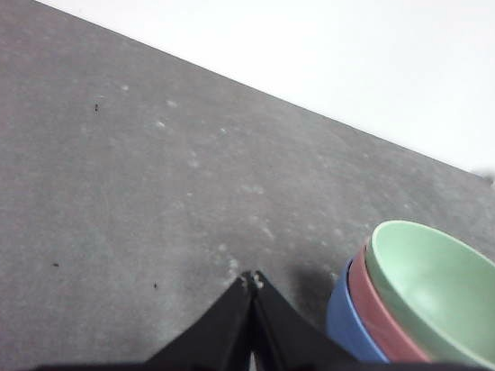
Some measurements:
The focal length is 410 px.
Is the green bowl at (447, 296) to the gripper's left or to its right?
A) right B) left
Answer:
A
The blue bowl at (350, 323), left or right of the fingertips, and how much?
A) 7.1 centimetres left B) 7.1 centimetres right
Answer:
B
The red bowl at (380, 321) — how much sideways and how much up or down to line up?
A) 8.4 centimetres right, 9.6 centimetres down B) 8.4 centimetres left, 9.6 centimetres up C) 8.4 centimetres left, 9.6 centimetres down D) 8.4 centimetres right, 9.6 centimetres up
Answer:
A
What's the remaining forward stroke to the green bowl at (447, 296)?
A) 20.6 centimetres B) 38.7 centimetres
Answer:
A
